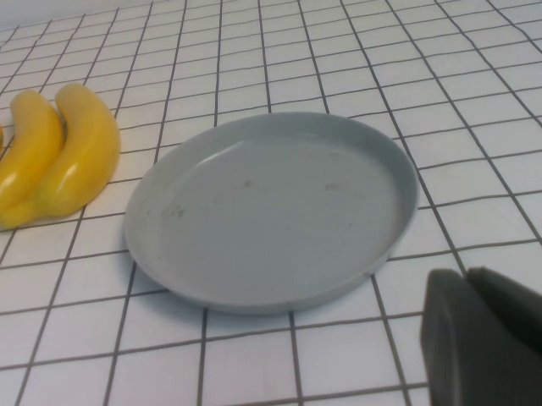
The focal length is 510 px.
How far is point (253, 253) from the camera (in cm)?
32.6
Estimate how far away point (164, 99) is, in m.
0.510
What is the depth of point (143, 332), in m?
0.297
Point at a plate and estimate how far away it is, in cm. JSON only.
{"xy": [273, 211], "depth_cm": 35.3}
